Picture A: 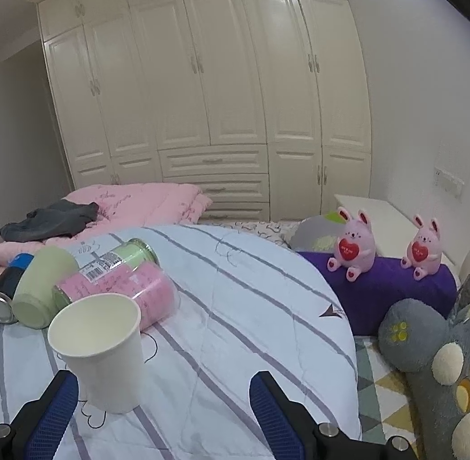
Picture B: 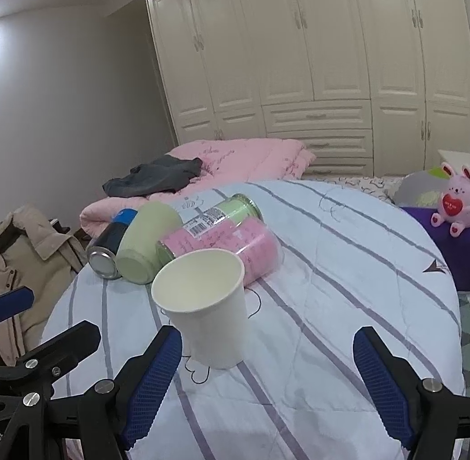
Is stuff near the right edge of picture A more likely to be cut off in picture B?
Yes.
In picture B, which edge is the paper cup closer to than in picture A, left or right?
Right.
